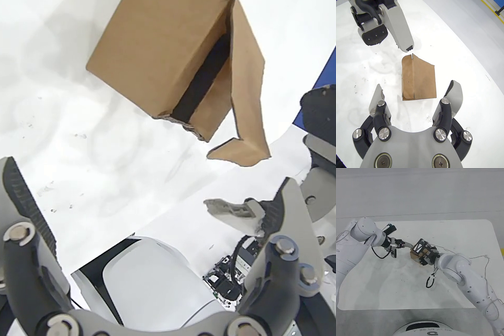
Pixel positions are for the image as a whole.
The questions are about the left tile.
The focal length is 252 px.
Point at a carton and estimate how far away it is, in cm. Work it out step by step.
Position in the image: (162, 43)
Opposite edges: (163, 119), (243, 8)
Size in the image = sqrt((243 - 163)^2 + (119 - 8)^2) = 137 px
True size: about 8.1 cm
Distance from the camera = focal length * true size / size in the image = 252 * 8.1 / 137 = 14.9 cm
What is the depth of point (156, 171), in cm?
35.4
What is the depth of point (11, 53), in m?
0.151
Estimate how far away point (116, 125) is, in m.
0.249
